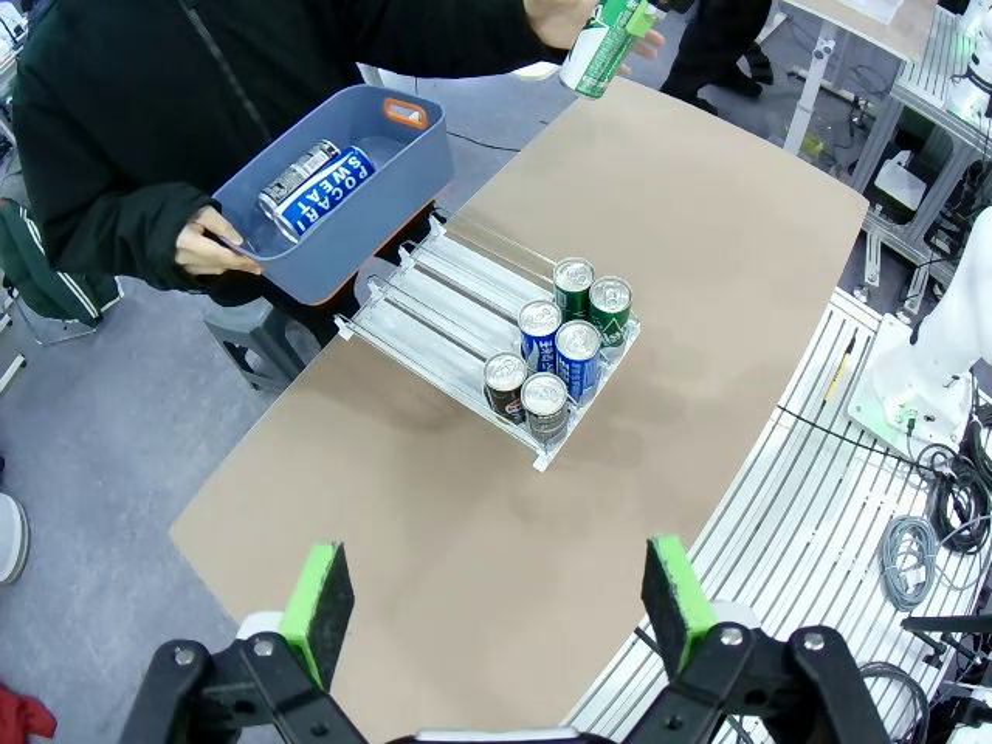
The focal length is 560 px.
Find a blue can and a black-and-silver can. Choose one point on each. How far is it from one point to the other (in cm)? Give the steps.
Blue can: at (326, 189), depth: about 62.3 cm
Black-and-silver can: at (546, 396), depth: about 62.2 cm
Offset across the image: about 35.8 cm
Depth offset = 62.3 - 62.2 = 0.1 cm
Distance = sqrt(offset across the image^2 + depth offset^2) = sqrt(35.8^2 + 0.1^2) = 35.8 cm
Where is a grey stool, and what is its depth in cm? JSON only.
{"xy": [253, 326], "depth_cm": 144.5}
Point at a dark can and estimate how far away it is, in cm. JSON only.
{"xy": [504, 372], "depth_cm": 64.1}
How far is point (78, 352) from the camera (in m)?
2.046
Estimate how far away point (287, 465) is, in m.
0.754
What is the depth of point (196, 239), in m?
0.563
